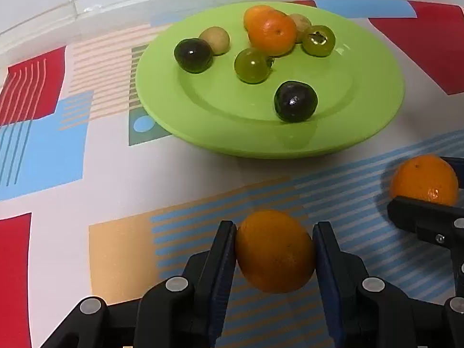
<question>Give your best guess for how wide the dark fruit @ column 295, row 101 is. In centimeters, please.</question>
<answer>approximately 2.7 centimeters</answer>
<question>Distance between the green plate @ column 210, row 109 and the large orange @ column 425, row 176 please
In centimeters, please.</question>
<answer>approximately 14.1 centimeters</answer>
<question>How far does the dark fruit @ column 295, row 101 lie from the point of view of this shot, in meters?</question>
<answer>approximately 0.179 meters</answer>
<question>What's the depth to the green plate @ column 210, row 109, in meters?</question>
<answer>approximately 0.195 meters</answer>
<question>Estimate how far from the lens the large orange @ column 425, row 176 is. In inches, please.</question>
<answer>approximately 5.4 inches</answer>
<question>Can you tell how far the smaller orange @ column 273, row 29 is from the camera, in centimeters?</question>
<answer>approximately 22.3 centimeters</answer>
